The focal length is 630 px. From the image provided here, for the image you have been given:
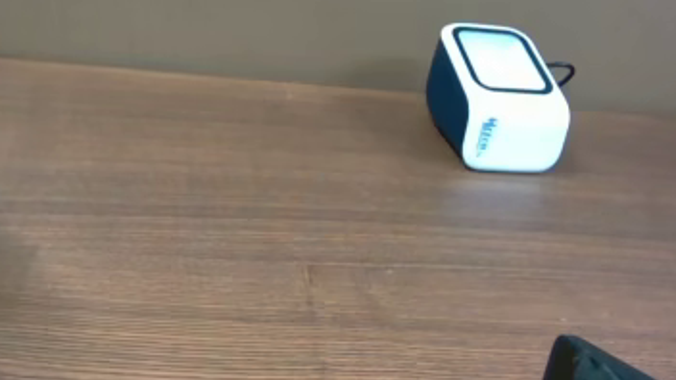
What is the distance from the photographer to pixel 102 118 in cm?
49.7

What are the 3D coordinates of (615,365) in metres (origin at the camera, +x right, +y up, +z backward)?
(0.035, -0.023, -0.089)

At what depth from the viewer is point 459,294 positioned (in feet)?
1.318

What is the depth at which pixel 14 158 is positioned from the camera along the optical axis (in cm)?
42.5

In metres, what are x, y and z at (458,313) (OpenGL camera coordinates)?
(0.068, -0.072, -0.388)

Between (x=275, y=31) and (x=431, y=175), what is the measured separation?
217 millimetres

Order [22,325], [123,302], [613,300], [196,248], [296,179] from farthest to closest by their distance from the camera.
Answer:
1. [296,179]
2. [613,300]
3. [196,248]
4. [123,302]
5. [22,325]

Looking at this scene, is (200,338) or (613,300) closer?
(200,338)

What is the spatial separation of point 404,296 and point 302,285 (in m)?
0.062

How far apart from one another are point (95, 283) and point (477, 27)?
40.5 centimetres

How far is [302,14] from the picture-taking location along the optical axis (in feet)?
1.990

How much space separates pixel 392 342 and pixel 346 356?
30 mm

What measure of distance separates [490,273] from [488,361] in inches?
3.15

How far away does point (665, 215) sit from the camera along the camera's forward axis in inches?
21.26

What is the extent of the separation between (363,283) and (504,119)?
0.678ft

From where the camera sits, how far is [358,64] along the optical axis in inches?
25.42

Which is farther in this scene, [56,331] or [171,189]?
[171,189]

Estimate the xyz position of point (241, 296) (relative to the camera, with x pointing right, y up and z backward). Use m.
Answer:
(-0.057, -0.061, -0.359)

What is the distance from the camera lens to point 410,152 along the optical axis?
0.546m

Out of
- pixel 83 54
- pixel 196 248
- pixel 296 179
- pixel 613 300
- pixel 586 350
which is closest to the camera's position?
pixel 586 350

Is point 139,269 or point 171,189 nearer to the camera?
point 139,269

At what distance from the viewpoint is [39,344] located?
29.8 cm

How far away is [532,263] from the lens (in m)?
0.446
